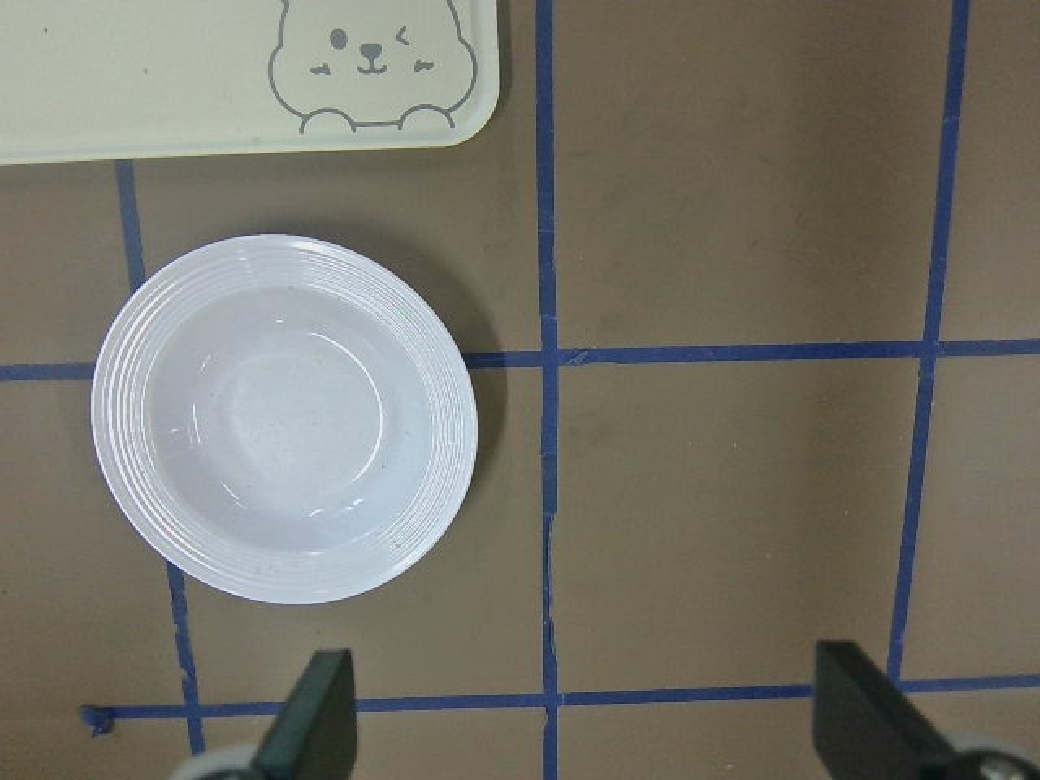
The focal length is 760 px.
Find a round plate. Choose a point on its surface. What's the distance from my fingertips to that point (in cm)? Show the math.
Where the fingertips would meet: pixel (578, 662), depth ≈ 16.0 cm
Round plate: pixel (283, 410), depth ≈ 46.4 cm
Forward = object depth − fingertip depth = 46.4 − 16.0 = 30.4 cm
Right of the fingertips ≈ -15.9 cm
Down from the fingertips ≈ -4.5 cm
Total distance = √(forward² + right² + down²) = √(30.4² + (-15.9)² + (-4.5)²) = 34.6 cm
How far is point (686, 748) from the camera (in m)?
0.538
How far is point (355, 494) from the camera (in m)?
0.476
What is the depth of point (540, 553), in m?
0.498
